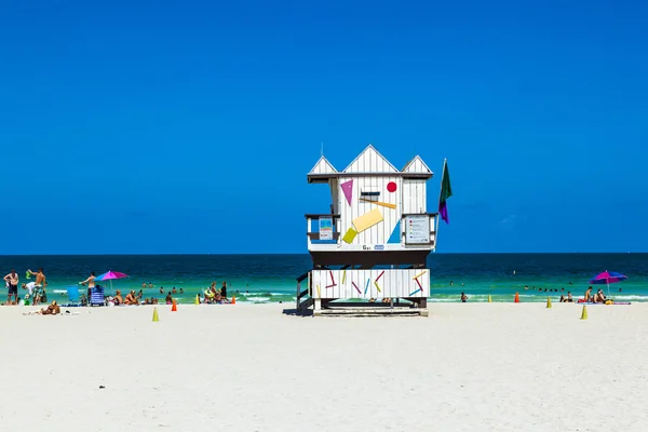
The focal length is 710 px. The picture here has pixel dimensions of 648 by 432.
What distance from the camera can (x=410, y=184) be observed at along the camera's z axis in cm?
2705

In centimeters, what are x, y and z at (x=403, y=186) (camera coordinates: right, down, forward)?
(302, -113, 2694)

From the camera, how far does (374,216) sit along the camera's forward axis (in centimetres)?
2655

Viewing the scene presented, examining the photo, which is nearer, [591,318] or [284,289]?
[591,318]

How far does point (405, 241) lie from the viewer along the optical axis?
2638 cm

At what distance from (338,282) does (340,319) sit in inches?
56.9

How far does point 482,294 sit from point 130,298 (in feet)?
116

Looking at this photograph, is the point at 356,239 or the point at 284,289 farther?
the point at 284,289

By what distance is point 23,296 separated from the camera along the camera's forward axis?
53.5 m

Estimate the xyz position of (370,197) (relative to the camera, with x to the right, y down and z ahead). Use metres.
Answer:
(1.77, -0.71, 26.64)

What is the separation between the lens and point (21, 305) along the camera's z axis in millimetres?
35781

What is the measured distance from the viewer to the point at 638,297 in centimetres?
5650

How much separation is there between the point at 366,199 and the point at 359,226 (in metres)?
1.07

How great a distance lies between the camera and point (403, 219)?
26.5 m

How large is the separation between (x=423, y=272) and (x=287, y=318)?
5.49m

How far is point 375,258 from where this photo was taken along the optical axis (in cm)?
2698

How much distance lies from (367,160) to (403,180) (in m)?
1.57

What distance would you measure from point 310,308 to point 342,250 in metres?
7.01

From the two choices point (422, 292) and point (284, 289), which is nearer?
point (422, 292)

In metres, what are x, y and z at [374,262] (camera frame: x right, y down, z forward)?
(1.92, 1.80, 27.09)

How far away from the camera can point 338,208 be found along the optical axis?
26797mm
